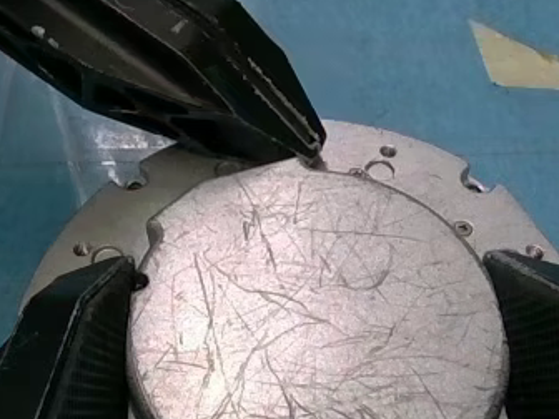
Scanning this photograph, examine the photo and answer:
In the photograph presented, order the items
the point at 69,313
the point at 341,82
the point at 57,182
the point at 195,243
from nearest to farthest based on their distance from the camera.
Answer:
the point at 69,313 < the point at 195,243 < the point at 57,182 < the point at 341,82

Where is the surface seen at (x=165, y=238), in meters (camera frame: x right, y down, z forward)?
(-0.017, 0.005, 0.099)

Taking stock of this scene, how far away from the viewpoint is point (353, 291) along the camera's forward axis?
0.094 m

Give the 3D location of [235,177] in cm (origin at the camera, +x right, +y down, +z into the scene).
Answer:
(-0.7, -0.5, 10.7)

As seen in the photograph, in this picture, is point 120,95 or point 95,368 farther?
point 120,95

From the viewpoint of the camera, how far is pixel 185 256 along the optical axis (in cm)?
9.7

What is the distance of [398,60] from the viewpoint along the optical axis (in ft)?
0.645

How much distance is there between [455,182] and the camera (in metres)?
0.115

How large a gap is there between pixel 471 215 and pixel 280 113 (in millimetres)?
36

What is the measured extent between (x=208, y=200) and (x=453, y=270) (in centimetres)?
3.8

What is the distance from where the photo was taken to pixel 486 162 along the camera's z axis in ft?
0.581

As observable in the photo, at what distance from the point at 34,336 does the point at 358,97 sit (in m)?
0.132

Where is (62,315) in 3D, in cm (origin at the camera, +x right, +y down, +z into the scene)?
(-2.6, 1.3, 7.7)

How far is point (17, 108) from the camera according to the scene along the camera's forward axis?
17.2 centimetres

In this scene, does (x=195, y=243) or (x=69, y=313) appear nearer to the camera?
(x=69, y=313)

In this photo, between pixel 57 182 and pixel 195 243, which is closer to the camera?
pixel 195 243

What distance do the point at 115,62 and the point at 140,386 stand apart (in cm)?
5.1

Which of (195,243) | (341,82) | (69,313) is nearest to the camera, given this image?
(69,313)

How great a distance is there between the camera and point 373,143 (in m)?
0.119

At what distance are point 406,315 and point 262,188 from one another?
3.0cm

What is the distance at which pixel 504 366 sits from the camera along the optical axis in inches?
3.47

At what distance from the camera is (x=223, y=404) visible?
0.269 feet
